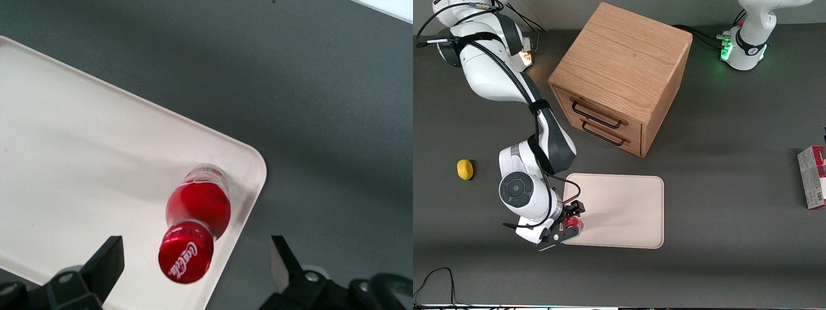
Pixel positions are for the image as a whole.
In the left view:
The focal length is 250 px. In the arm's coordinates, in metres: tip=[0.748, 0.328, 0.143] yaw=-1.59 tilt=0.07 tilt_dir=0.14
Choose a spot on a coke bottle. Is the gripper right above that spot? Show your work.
Coke bottle: at (197, 223)
Where the gripper would land: (194, 240)
Offset right in the picture ≈ 0.003 m
Offset up in the picture ≈ 0.016 m
Picture right, in the arm's axes = (cos(yaw), sin(yaw)) = (cos(-1.59), sin(-1.59)) = (-0.019, -1.000)
Picture up, in the arm's axes = (-sin(yaw), cos(yaw)) = (1.000, -0.019)
Move = offset right * picture right + offset up * picture up = 0.003 * (-0.019, -1.000) + 0.016 * (1.000, -0.019) = (0.016, -0.003) m
New position = tip + move = (0.748, 0.328) + (0.016, -0.003) = (0.764, 0.325) m
Distance to move = sqrt(0.016^2 + (-0.003)^2) = 0.016 m
Lined up (within 0.02 m)? 0.016 < 0.02, so yes
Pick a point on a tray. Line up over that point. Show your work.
Tray: at (97, 168)
Where the gripper would land: (194, 240)
Offset right in the picture ≈ -0.133 m
Offset up in the picture ≈ 0.029 m
Picture right, in the arm's axes = (cos(yaw), sin(yaw)) = (cos(-1.59), sin(-1.59)) = (-0.019, -1.000)
Picture up, in the arm's axes = (-sin(yaw), cos(yaw)) = (1.000, -0.019)
Move = offset right * picture right + offset up * picture up = -0.133 * (-0.019, -1.000) + 0.029 * (1.000, -0.019) = (0.032, 0.132) m
New position = tip + move = (0.748, 0.328) + (0.032, 0.132) = (0.780, 0.460) m
Distance to move = sqrt(0.032^2 + 0.132^2) = 0.136 m
Lined up to begin with (within 0.02 m)? 0.136 >= 0.02, so no
